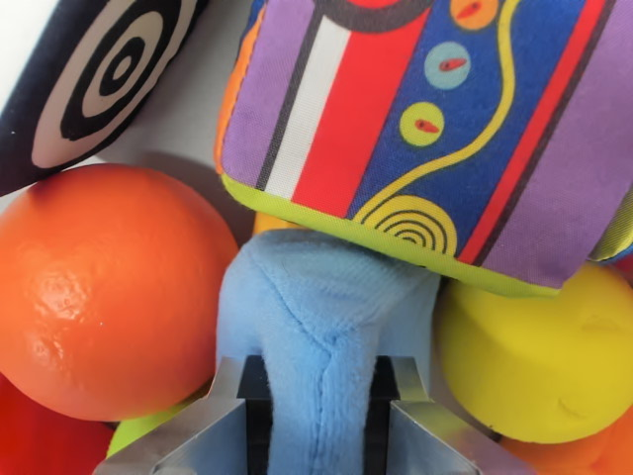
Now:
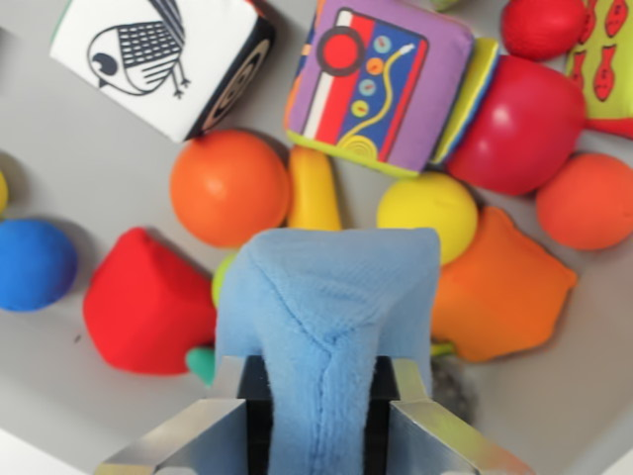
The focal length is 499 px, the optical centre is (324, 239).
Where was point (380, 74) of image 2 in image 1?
[488, 30]
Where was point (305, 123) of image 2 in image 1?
[269, 156]
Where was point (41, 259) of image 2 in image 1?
out of view
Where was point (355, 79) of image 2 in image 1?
[415, 41]
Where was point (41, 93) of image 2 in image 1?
out of view
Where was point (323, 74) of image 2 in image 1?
[325, 23]
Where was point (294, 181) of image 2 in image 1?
hidden
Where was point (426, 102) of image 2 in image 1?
[608, 112]
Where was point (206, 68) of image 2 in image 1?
out of view
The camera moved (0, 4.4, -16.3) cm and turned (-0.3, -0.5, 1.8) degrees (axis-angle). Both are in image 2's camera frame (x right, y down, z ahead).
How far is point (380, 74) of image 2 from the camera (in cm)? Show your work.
Same point in image 1: (488, 30)
Lens distortion: small
Without the rotation = (488, 30) rotated by (0.3, 0.5, -1.8) degrees = (486, 21)
Shift in x = 486 - 380 = 106 px
Pixels from centre = 486 - 324 = 162 px
Depth = (focal length × move right - pixels from centre × move ahead) / shift = (499 × 0 - 162 × (-16.3)) / 106 = (0 - (-2640.6)) / 106 = 2640.6 / 106 = 24.9 cm
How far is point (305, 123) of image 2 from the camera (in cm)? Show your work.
Same point in image 1: (269, 156)
Lens distortion: small
Without the rotation = (269, 156) rotated by (0.3, 0.5, -1.8) degrees = (271, 155)
Shift in x = 271 - 305 = -34 px
Pixels from centre = 271 - 324 = -53 px
Depth = (focal length × move right - pixels from centre × move ahead) / shift = (499 × 0 - (-53) × (-16.3)) / (-34) = (0 - 863.9) / (-34) = -863.9 / (-34) = 25.4 cm
